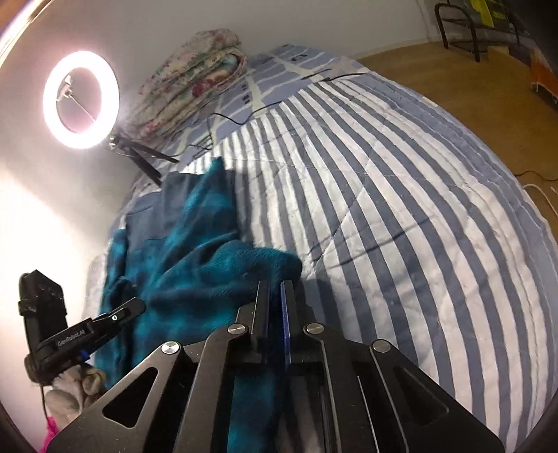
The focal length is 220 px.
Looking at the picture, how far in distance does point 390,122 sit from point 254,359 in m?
0.261

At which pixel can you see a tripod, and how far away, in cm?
[143, 163], 46.7 cm

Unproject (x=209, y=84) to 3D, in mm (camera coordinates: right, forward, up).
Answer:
(-290, 749, 649)

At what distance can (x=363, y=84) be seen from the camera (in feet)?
0.900

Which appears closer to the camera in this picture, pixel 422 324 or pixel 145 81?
pixel 422 324

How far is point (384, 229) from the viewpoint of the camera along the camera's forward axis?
152mm

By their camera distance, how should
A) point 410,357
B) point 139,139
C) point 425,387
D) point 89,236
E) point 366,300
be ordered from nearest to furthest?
point 425,387 < point 410,357 < point 366,300 < point 89,236 < point 139,139

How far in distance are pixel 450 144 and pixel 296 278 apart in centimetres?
20.1

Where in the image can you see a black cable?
(237, 120)

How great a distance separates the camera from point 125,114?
748mm

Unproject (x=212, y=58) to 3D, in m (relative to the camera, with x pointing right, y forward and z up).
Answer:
(-0.258, 0.650, 0.723)

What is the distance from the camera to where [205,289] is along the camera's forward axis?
0.161 metres

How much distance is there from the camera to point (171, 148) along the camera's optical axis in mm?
687

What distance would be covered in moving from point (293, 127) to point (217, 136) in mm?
263

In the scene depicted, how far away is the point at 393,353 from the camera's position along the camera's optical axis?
0.062 metres

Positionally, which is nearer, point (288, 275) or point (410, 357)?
point (410, 357)

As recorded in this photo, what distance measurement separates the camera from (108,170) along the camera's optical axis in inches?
30.34

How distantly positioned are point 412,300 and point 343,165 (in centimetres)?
14.7

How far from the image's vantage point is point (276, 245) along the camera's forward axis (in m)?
0.204

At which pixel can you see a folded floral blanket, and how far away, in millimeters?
[195, 77], 704 millimeters
